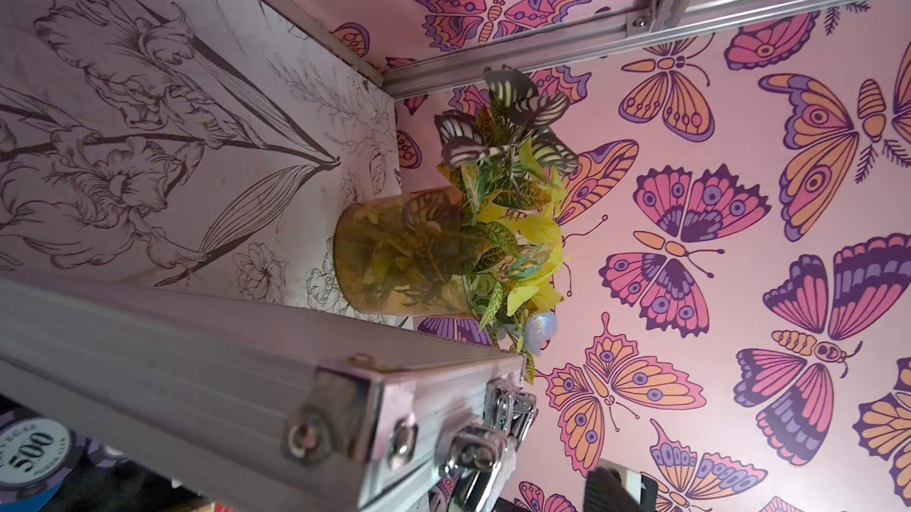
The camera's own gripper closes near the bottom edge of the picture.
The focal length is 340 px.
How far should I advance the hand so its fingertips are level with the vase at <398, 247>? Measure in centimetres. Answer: 29.6 centimetres along the approach axis.
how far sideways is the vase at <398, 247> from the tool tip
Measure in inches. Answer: Something like 3.1 inches left.
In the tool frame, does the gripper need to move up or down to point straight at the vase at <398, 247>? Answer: Go down.
